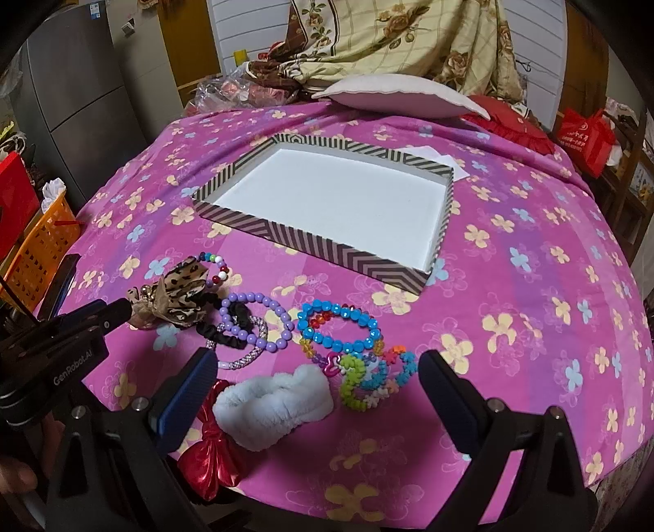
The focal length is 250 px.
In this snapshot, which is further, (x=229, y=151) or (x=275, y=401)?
(x=229, y=151)

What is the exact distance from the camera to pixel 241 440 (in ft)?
0.468

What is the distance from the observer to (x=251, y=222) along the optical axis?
285 millimetres

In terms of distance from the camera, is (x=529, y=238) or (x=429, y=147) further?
(x=429, y=147)

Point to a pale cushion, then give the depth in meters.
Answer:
[397, 96], 0.441 meters

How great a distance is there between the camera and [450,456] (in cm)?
14.6

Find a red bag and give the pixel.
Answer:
(585, 139)

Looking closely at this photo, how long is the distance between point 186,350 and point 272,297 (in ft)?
0.351

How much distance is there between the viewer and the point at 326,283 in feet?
0.846

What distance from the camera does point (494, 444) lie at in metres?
0.045

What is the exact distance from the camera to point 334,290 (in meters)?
0.252

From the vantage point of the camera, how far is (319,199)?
0.339 metres

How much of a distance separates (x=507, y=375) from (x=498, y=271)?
5.05 inches

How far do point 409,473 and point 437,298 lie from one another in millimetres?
169

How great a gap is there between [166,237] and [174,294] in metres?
0.185

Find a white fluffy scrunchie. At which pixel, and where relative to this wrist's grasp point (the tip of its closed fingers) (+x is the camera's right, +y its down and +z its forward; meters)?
(274, 403), offset (-0.028, 0.044, 0.018)

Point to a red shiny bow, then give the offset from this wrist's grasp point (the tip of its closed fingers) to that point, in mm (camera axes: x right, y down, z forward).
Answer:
(211,454), offset (-72, 81, -2)

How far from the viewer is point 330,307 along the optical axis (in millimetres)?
224

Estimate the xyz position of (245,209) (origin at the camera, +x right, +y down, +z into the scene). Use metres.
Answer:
(-0.101, -0.101, 0.342)

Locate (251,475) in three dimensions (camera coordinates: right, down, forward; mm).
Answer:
(-52, 160, 154)
